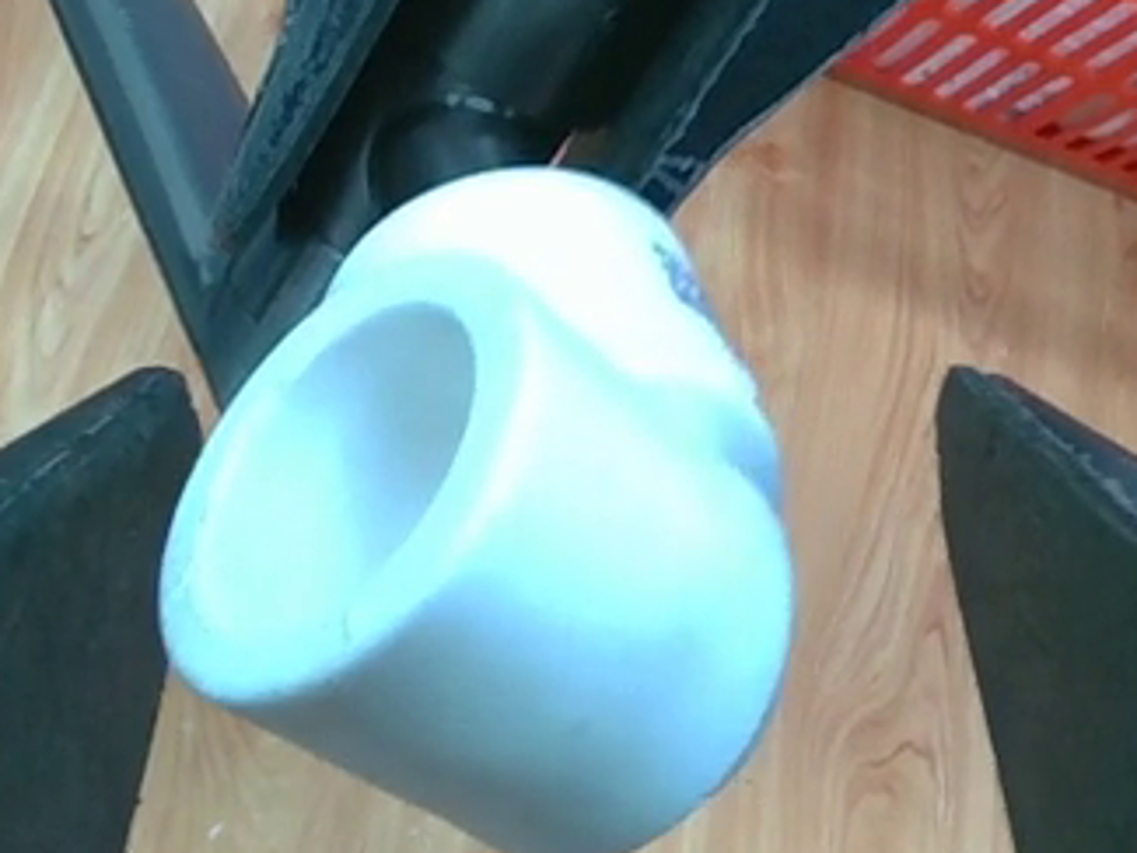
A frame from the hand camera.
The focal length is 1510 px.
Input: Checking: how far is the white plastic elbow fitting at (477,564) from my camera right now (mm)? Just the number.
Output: 102
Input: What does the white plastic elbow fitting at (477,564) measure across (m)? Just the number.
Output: 0.049
